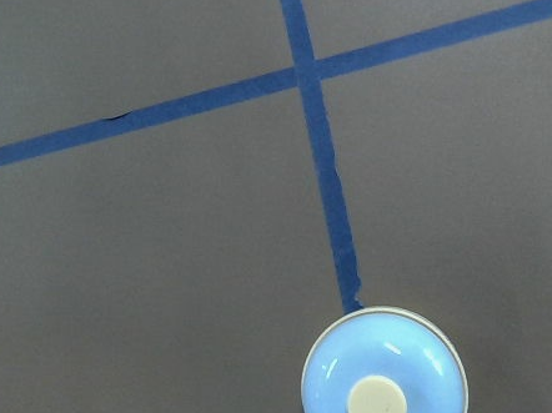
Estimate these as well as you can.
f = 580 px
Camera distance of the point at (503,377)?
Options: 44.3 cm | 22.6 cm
22.6 cm
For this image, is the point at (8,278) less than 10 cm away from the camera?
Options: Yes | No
No
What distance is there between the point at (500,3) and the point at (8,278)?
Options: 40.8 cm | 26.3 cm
26.3 cm
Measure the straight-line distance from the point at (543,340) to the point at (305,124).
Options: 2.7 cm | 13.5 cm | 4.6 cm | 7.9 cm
13.5 cm
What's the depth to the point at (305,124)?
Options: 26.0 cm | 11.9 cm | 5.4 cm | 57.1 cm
26.0 cm
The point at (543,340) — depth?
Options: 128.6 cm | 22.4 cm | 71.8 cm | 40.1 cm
22.4 cm
